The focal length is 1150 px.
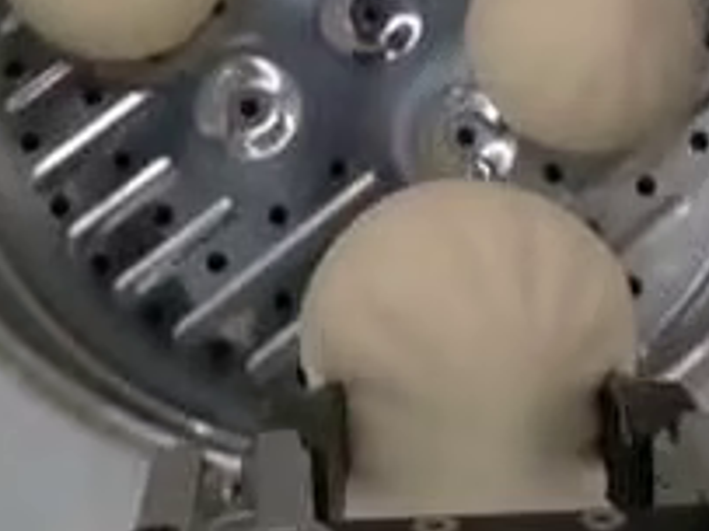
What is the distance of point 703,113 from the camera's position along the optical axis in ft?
1.234

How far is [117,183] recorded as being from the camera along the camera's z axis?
381 millimetres

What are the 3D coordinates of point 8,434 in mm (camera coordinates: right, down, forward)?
(-149, 72, 516)

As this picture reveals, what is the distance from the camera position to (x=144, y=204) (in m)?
0.380

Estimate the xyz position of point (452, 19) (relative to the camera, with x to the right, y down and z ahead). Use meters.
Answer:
(0.033, -0.084, 0.384)

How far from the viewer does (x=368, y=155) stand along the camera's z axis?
381 mm

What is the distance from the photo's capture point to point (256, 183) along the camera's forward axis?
38.0 centimetres

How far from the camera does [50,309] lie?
362mm

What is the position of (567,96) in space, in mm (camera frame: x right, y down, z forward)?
(65, -52, 347)

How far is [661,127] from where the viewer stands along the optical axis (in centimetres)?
36.7

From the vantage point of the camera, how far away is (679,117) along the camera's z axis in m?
0.373

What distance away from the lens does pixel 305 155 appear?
381 millimetres

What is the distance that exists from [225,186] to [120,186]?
0.034 meters

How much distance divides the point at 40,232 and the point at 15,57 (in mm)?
60
